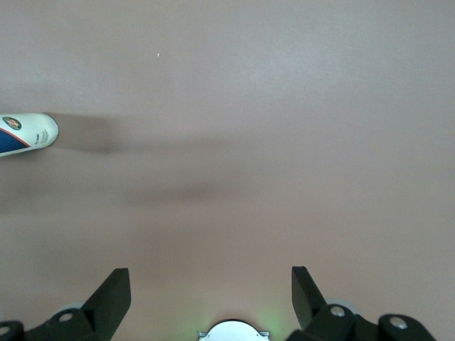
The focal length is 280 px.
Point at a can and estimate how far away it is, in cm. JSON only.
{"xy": [25, 133], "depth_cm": 48.7}
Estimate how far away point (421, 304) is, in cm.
66.5
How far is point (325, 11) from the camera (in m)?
0.513
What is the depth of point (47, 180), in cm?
61.9
